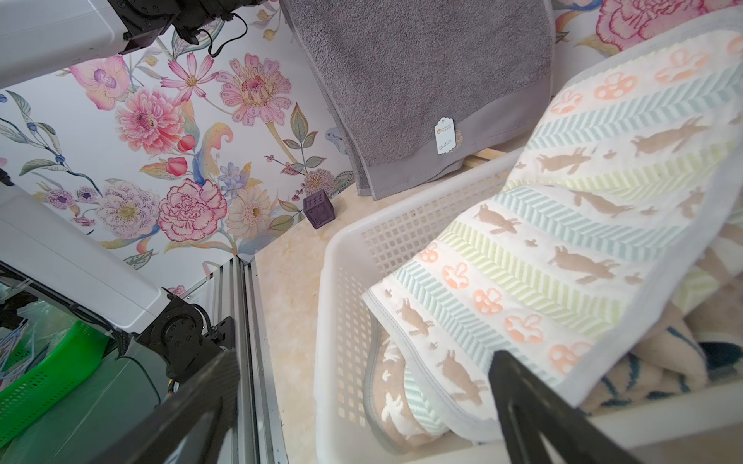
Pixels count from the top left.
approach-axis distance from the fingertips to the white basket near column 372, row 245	0.255 m
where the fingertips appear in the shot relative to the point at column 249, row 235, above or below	Below
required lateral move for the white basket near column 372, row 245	Right
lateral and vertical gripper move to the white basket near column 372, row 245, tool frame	0.011 m right and 0.104 m down
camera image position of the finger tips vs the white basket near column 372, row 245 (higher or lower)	Lower
